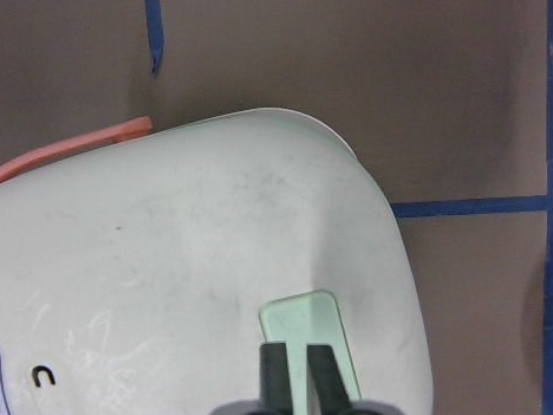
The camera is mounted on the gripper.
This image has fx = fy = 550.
<question>Which one is deeper in the image, the spot at pixel (180, 375) or the spot at pixel (258, 409)?</question>
<answer>the spot at pixel (180, 375)</answer>
<question>Could you estimate how far the spot at pixel (213, 163) is from the camera? No need to be exact.</question>
<answer>approximately 18 cm</answer>
<question>Quick one: depth of the spot at pixel (372, 285)? No need to be exact.</question>
<answer>approximately 18 cm</answer>
